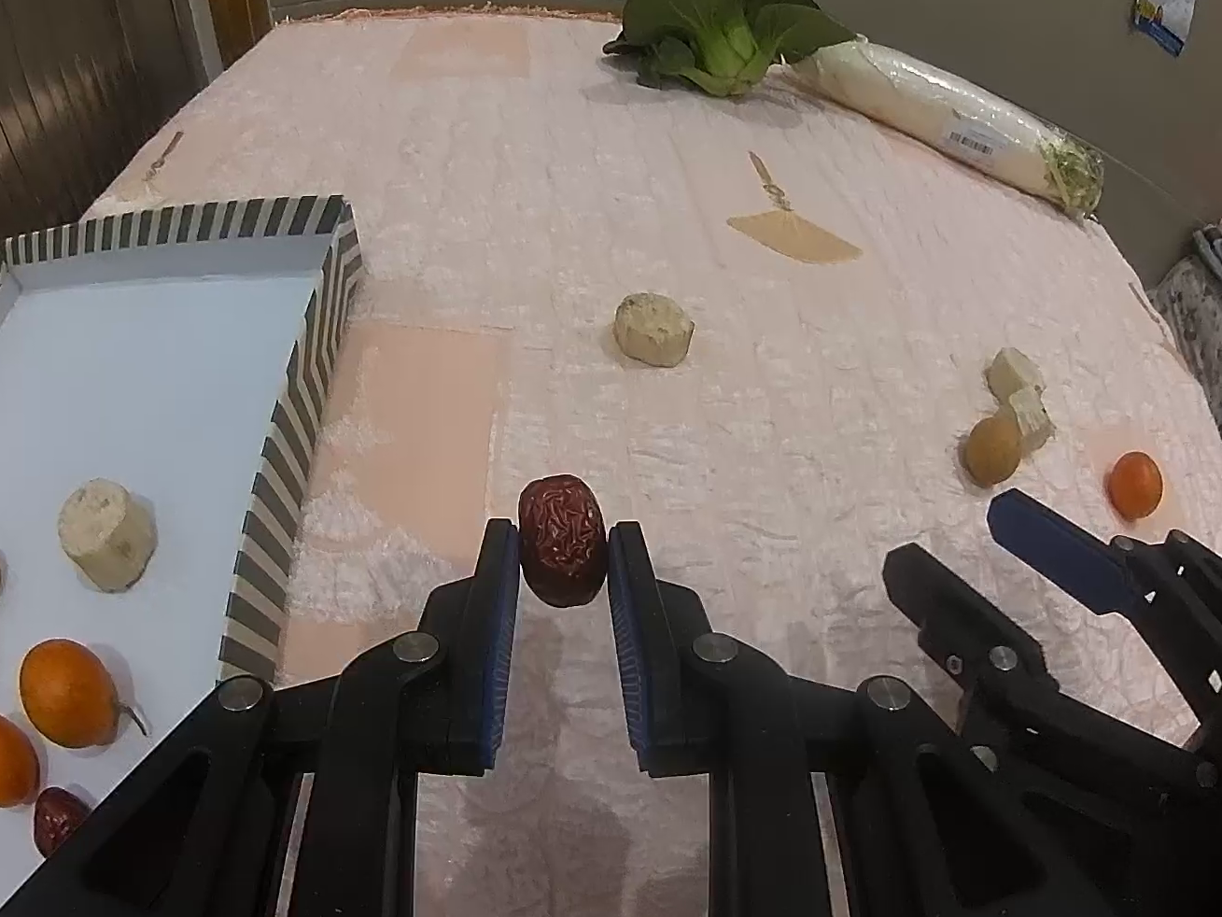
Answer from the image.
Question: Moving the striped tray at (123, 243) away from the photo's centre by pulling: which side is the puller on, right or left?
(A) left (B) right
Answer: (A) left

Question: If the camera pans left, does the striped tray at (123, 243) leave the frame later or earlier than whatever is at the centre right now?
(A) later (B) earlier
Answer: (A) later

